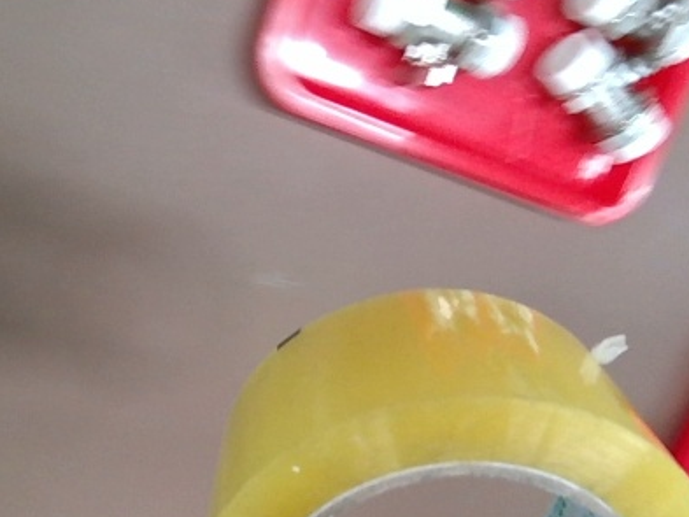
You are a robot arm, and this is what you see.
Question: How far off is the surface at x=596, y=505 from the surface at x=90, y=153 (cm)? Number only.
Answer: 38.3

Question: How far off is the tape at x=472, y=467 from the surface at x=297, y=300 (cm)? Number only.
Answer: 39.1

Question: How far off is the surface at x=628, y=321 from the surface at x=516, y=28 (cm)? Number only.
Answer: 30.9

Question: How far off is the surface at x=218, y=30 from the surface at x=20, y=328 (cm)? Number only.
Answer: 23.6

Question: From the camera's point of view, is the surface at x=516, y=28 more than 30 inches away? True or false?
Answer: false

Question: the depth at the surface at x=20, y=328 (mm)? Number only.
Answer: 439

